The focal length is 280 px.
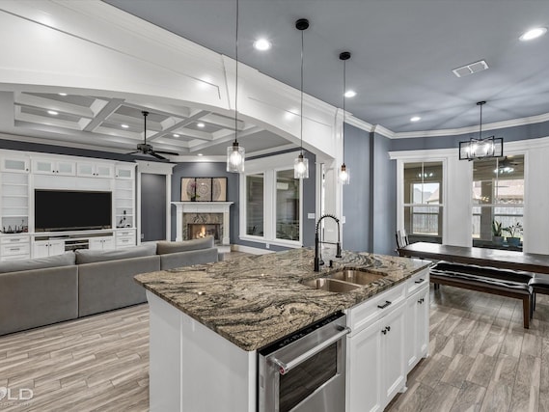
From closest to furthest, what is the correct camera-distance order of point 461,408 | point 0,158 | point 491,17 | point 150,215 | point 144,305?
point 461,408 < point 491,17 < point 144,305 < point 0,158 < point 150,215

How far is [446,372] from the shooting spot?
2.39 metres

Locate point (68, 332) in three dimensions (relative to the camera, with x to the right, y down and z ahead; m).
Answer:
(-2.24, 1.38, 3.09)

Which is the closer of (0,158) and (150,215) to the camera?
(0,158)

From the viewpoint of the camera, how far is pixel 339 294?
1636mm

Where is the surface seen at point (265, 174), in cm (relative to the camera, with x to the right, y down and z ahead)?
(-23, -84, 749)

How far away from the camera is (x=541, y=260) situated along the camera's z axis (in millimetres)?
3355

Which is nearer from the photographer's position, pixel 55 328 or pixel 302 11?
pixel 302 11

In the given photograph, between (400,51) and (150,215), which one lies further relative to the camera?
(150,215)

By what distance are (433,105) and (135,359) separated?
205 inches

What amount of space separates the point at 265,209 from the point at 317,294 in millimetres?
5847

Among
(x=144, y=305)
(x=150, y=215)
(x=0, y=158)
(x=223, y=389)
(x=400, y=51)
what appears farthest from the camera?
(x=150, y=215)

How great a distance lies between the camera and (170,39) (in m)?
2.65

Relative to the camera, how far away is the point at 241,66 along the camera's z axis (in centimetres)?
320

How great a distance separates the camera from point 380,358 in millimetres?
1823

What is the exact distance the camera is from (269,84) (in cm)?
360

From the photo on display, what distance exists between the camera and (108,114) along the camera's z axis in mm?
4690

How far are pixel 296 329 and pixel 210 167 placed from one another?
7.65 m

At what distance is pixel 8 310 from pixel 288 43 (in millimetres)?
3967

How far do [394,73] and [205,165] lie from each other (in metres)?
6.09

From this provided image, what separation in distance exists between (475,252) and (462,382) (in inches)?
91.1

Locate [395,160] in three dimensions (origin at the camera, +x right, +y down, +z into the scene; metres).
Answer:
(2.67, -1.00, 6.26)

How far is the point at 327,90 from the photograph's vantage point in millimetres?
3957
